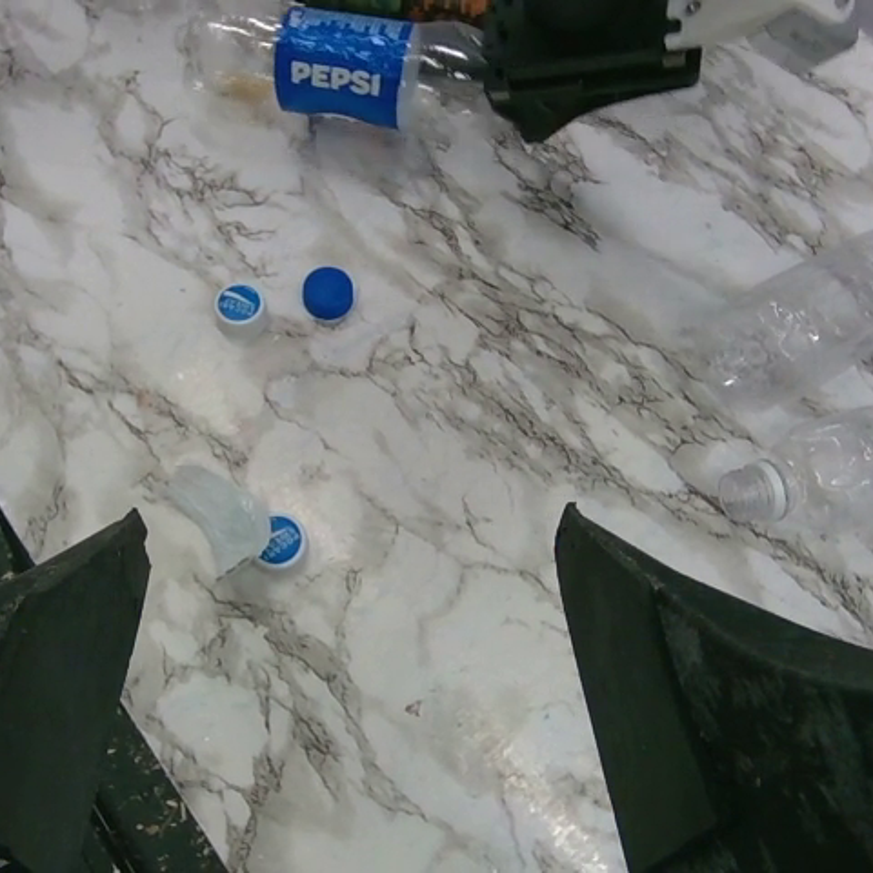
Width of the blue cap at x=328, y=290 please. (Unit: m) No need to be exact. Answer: 0.03 metres
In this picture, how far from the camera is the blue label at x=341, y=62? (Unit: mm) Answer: 417 millimetres
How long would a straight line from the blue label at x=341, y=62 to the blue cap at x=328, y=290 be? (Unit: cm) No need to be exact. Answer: 13 centimetres
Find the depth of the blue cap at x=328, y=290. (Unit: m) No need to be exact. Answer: 0.42 metres
